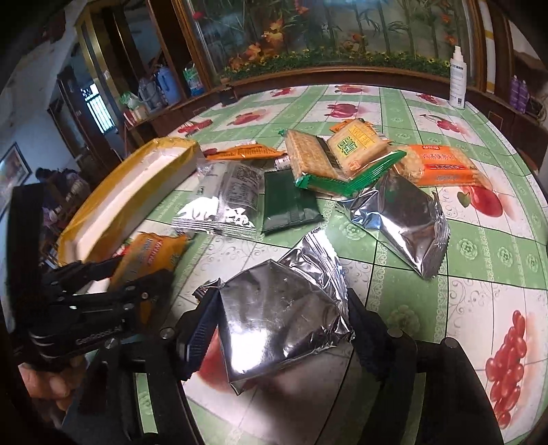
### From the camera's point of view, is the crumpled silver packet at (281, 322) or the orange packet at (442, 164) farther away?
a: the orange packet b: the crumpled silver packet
a

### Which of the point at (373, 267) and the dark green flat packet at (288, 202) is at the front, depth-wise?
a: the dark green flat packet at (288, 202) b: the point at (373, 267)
b

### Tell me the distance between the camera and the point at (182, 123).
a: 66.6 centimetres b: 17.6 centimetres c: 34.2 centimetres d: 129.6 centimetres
d

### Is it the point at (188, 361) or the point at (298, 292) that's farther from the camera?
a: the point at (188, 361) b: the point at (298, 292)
b

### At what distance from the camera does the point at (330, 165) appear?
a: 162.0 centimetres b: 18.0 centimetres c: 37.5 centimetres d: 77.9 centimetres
b

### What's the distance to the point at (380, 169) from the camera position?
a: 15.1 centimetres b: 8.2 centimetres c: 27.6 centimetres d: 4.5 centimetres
a

